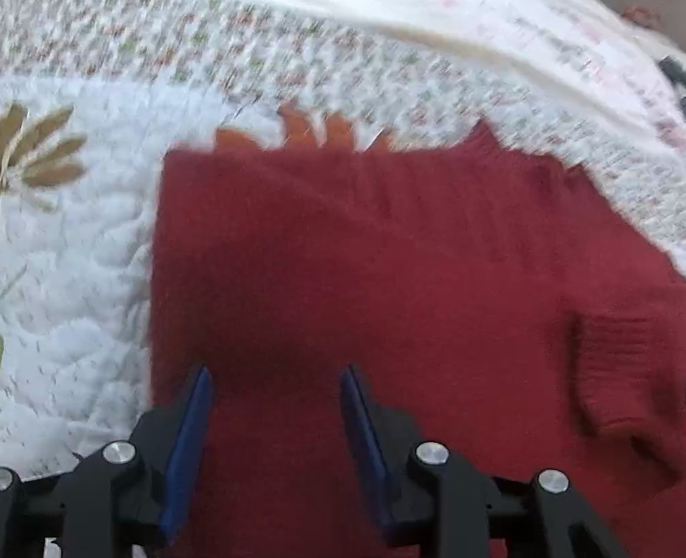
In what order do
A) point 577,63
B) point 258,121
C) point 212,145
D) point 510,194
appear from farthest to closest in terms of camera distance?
point 577,63, point 510,194, point 258,121, point 212,145

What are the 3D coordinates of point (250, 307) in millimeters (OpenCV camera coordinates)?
(-36, 11, 159)

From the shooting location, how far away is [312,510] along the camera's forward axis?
128mm

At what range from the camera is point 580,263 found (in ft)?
0.86

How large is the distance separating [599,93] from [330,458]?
0.66 m

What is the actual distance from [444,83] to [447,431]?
31.3cm

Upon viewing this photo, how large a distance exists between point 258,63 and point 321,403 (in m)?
0.25

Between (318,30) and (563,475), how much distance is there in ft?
1.25

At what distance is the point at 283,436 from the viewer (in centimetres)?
13.9

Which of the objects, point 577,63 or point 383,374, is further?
point 577,63

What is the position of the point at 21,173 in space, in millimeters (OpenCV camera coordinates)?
(-161, -55, 160)

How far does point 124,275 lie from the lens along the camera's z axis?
15.7cm

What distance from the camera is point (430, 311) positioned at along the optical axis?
19.4 cm

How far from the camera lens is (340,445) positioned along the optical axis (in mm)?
144

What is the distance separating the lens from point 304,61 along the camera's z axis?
297mm

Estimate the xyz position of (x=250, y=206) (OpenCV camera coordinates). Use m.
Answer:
(-0.041, -0.032, 0.180)

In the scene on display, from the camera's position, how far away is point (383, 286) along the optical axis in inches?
7.47

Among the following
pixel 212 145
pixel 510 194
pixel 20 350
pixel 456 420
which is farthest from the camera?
pixel 510 194

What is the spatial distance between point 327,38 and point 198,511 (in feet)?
1.20

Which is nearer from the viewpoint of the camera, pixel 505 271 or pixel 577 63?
pixel 505 271

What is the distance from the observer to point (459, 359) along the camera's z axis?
185 millimetres

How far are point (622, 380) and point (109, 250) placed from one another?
0.29 metres

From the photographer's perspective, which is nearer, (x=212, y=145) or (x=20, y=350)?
(x=20, y=350)
